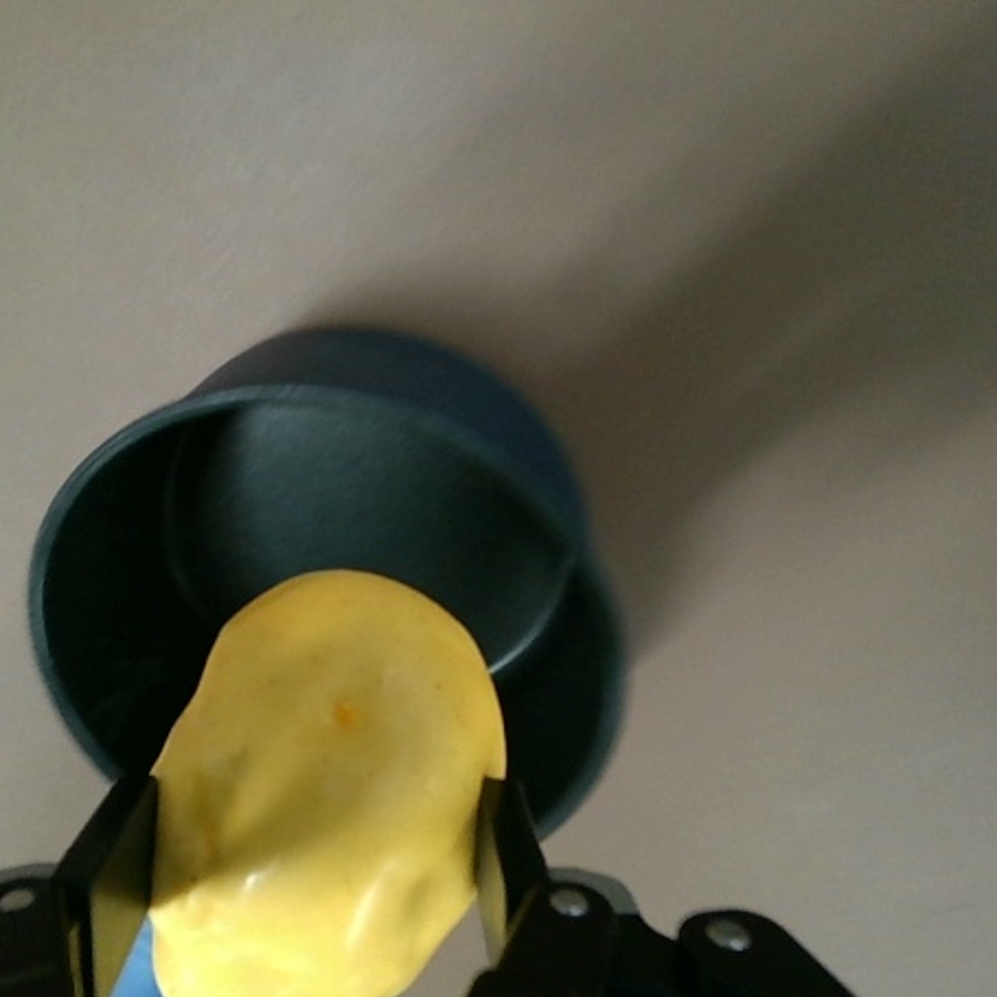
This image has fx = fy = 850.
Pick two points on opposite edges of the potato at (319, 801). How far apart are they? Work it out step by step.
Real size: about 5.7 cm
Opposite edges: (158, 798), (480, 804)
Size in pixels = sqrt((480 - 158)^2 + (804 - 798)^2) = 322 px
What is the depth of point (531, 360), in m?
0.267
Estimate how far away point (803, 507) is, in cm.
27.3
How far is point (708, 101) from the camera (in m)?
0.228
